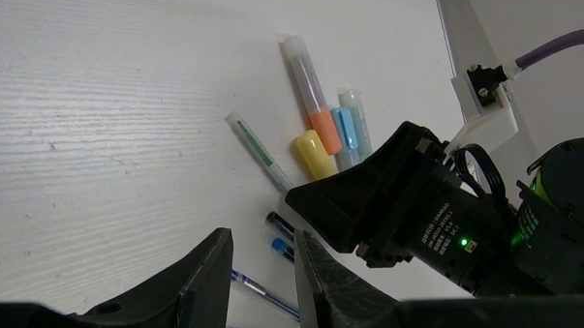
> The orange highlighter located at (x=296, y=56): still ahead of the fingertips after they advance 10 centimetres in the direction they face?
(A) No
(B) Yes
B
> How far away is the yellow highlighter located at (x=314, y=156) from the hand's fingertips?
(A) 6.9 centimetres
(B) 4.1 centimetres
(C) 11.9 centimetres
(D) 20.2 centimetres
D
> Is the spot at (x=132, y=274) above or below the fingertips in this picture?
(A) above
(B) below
B
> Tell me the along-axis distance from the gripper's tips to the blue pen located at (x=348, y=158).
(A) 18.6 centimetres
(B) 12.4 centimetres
A
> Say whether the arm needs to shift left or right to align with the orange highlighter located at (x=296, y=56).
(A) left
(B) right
B
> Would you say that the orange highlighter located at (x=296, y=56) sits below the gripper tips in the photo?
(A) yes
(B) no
B
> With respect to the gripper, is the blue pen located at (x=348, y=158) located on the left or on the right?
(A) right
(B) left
A
